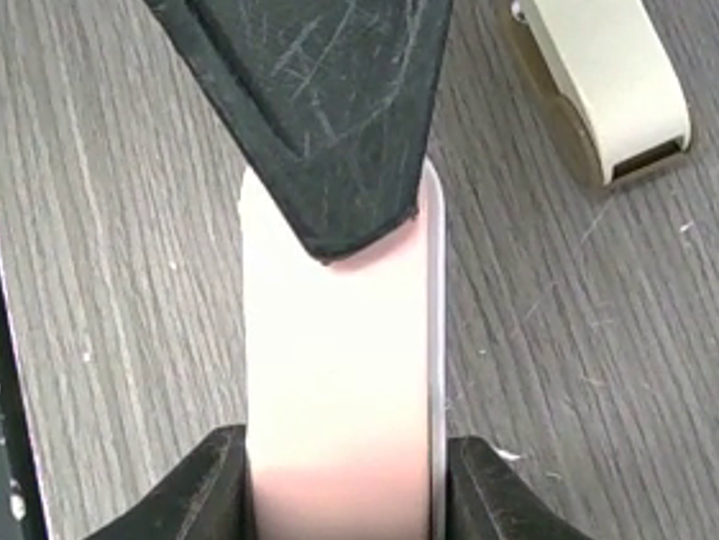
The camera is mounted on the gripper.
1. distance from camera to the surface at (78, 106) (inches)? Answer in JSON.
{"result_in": 11}
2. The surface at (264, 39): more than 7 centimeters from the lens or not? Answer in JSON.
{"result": true}
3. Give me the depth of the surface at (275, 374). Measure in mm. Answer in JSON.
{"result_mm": 120}
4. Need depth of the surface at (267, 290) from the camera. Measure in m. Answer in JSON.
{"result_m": 0.12}
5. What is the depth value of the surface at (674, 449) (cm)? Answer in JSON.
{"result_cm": 23}
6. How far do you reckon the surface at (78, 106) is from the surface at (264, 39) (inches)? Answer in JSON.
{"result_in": 7}
